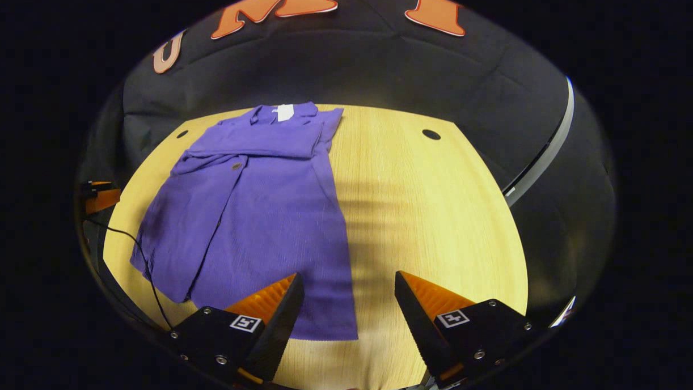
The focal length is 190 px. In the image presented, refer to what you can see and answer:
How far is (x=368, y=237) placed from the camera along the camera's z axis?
23.0cm

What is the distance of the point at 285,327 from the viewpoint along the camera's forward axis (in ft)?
0.257

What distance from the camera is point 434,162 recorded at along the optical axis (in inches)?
13.79

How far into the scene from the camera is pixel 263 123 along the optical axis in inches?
16.36

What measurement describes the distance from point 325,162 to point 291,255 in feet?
0.571

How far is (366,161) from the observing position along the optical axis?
33.0 centimetres

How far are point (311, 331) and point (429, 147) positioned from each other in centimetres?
45.5

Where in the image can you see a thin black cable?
[145, 260]

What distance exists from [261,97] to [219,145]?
0.952 ft

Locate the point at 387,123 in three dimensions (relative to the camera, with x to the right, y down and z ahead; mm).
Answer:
(111, -220, 448)

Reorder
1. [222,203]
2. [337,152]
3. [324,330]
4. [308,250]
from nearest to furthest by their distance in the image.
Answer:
[324,330] → [308,250] → [222,203] → [337,152]

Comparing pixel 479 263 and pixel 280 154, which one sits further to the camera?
pixel 280 154

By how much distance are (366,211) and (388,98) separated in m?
0.436

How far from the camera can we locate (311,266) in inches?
7.57

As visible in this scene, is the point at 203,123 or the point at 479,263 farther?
the point at 203,123

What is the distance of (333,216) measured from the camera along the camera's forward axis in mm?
238

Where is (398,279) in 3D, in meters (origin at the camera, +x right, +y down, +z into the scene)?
(0.046, 0.082, 0.135)

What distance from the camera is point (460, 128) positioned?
518 millimetres
